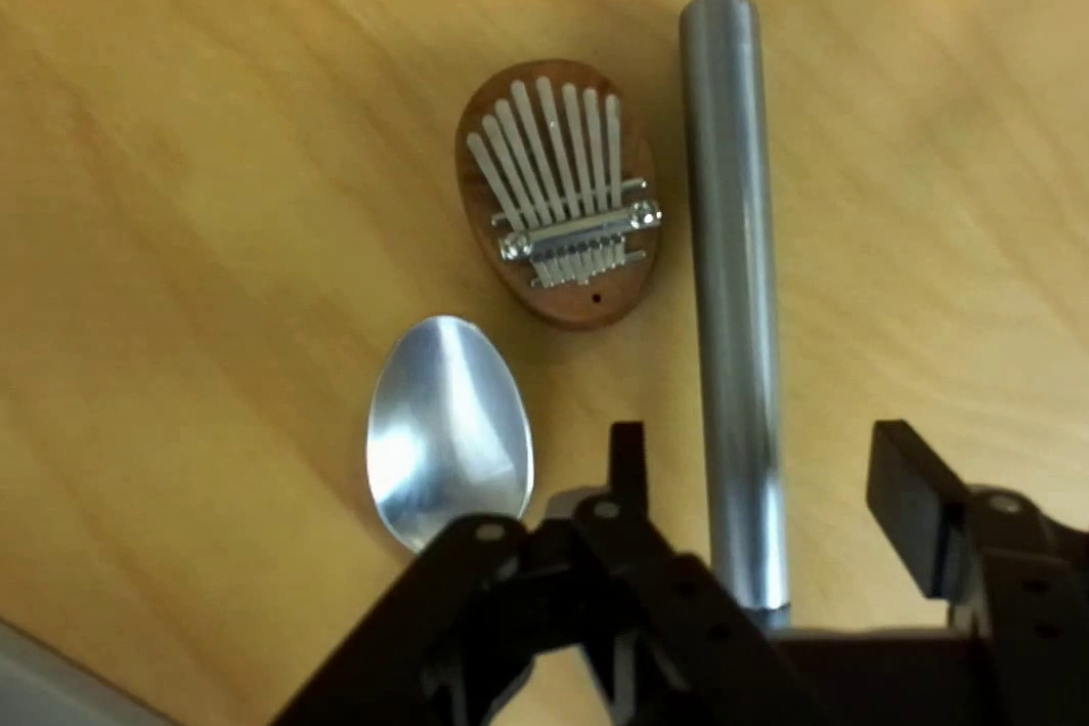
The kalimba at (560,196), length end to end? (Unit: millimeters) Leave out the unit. 71
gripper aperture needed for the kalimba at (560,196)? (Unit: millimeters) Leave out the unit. 50
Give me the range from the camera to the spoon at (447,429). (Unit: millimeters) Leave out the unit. 191
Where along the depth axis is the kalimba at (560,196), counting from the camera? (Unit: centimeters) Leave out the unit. 19.6
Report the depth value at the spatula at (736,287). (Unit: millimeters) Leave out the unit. 180
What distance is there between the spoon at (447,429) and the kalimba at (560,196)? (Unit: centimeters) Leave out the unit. 6.7
